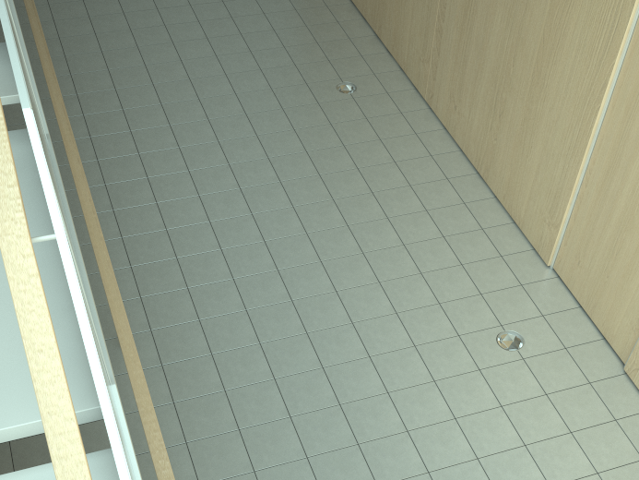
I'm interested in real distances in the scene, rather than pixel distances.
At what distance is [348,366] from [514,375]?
1.09m

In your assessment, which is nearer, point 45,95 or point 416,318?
point 416,318

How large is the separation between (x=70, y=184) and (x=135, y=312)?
1508mm

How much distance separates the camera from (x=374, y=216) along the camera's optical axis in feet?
20.5

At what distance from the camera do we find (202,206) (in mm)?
6271

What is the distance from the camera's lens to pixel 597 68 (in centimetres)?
510

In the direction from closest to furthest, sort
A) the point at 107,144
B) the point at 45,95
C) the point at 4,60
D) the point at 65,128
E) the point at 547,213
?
1. the point at 4,60
2. the point at 65,128
3. the point at 547,213
4. the point at 107,144
5. the point at 45,95

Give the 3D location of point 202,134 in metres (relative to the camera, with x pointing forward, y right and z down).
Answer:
(7.00, -0.95, -0.81)

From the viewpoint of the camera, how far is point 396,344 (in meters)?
5.21

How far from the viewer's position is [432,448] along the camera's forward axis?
4.55 m

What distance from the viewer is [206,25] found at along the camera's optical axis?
8.38 m

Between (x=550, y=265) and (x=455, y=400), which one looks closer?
(x=455, y=400)

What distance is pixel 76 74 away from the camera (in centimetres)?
762

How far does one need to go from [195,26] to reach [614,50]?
455cm

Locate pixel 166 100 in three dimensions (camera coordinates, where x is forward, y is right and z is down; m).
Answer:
(7.37, -1.29, -1.12)

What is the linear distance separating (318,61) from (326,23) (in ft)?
2.31

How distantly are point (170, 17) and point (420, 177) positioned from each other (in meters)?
3.25

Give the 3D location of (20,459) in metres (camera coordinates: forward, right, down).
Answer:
(4.41, -1.72, 1.22)

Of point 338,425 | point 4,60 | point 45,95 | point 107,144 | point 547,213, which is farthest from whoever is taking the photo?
point 45,95

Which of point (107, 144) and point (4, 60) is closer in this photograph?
point (4, 60)

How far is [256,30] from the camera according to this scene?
8.36m

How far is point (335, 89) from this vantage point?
7.61 metres

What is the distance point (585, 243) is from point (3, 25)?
4035mm
